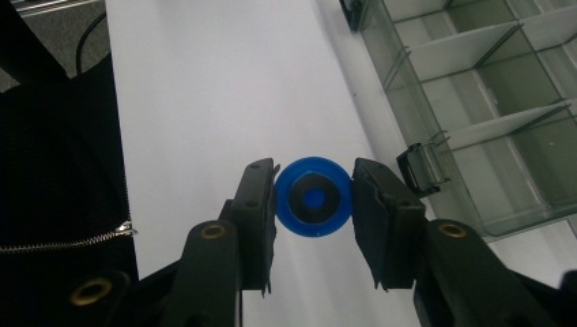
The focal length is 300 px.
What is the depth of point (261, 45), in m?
0.20
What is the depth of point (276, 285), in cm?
16.2
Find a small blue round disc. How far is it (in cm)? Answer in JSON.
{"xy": [313, 181], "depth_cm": 9.5}
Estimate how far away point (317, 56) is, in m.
0.20
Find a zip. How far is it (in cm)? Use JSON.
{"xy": [123, 230], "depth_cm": 22.9}
